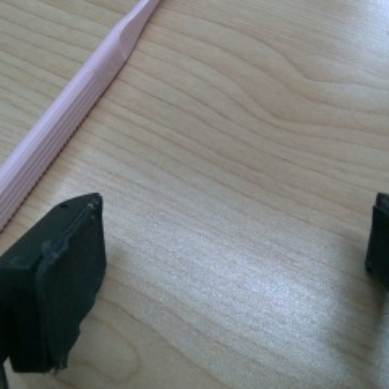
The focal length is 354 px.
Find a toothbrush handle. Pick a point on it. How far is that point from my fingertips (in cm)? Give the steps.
Where the fingertips would meet: at (233, 214), depth ≈ 11.2 cm
Toothbrush handle: at (30, 153), depth ≈ 11.3 cm
Forward = object depth − fingertip depth = 11.3 − 11.2 = 0.1 cm
Right of the fingertips ≈ -6.5 cm
Down from the fingertips ≈ -2.0 cm
Distance = √(forward² + right² + down²) = √(0.1² + (-6.5)² + (-2.0)²) = 6.8 cm
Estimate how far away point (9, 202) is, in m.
0.11
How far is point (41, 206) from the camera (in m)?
0.11
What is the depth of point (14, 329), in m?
0.06
